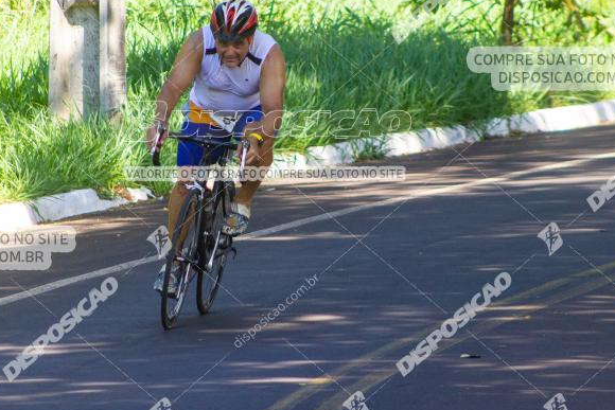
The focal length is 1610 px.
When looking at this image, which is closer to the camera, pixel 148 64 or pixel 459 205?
pixel 459 205

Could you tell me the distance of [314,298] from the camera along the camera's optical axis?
9785mm

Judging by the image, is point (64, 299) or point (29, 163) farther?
point (29, 163)

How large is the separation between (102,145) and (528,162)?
455 centimetres

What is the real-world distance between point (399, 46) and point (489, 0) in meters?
5.46

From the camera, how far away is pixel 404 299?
9.65 meters

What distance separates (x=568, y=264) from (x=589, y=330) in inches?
79.1

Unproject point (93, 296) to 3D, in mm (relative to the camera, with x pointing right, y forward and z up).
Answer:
(-1320, 9921, -564)

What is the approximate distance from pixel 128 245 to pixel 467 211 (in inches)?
115

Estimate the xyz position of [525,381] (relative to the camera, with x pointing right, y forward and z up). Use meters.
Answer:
(1.02, 7.62, -0.83)

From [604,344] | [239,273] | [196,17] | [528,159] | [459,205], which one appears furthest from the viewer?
[196,17]

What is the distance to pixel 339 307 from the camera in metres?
9.46

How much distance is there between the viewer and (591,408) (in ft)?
23.3

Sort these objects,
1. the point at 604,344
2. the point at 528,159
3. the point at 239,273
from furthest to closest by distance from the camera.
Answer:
the point at 528,159, the point at 239,273, the point at 604,344

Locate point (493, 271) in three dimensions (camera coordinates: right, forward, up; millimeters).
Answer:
(1203, 10454, -432)

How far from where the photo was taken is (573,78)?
71.0 ft

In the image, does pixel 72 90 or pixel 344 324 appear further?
pixel 72 90

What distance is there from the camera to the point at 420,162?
1667 cm

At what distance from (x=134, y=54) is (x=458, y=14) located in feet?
21.6

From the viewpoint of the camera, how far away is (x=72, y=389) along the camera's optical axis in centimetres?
758

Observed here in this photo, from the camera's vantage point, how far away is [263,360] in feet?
26.7

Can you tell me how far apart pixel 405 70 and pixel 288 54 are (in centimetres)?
142

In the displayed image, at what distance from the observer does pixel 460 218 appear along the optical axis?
1272 cm
